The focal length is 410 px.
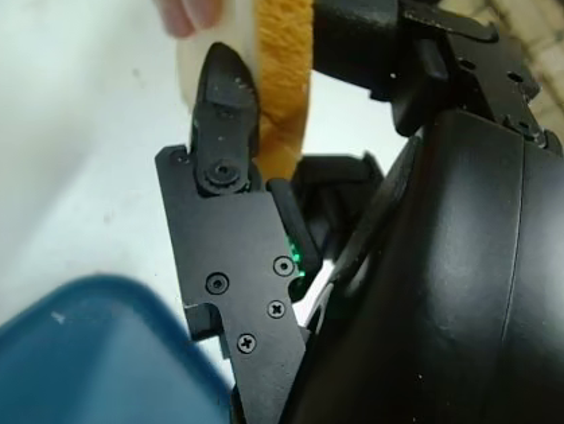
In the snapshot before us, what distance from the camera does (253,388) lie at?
0.213ft

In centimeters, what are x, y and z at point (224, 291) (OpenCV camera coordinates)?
(-1.0, 1.4, 7.2)

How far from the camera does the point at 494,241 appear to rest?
0.194ft

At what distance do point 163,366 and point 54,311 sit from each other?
60mm

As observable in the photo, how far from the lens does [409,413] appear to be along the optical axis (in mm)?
49

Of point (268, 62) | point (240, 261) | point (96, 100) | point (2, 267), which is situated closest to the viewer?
point (240, 261)

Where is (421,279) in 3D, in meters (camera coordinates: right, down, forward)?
(0.020, 0.009, 0.055)

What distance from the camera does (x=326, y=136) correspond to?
14.99 inches

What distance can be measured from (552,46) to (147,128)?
10.027ft

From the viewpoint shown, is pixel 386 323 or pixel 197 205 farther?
pixel 197 205

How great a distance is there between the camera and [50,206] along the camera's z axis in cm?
21.1

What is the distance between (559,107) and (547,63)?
1.088 feet

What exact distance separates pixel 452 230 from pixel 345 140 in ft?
1.140

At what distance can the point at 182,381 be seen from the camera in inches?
8.70

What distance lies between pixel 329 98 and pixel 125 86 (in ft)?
0.677

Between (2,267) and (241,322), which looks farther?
(2,267)

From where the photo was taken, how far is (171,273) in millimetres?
241

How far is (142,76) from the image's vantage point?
0.264 metres

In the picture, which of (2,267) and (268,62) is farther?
(2,267)

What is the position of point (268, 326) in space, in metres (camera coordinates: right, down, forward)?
(-0.002, 0.019, 0.069)

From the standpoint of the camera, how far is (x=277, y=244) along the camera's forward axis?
7.5 cm

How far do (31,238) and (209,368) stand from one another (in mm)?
110

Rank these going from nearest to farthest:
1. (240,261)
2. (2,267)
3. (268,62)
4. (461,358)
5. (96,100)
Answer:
1. (461,358)
2. (240,261)
3. (268,62)
4. (2,267)
5. (96,100)
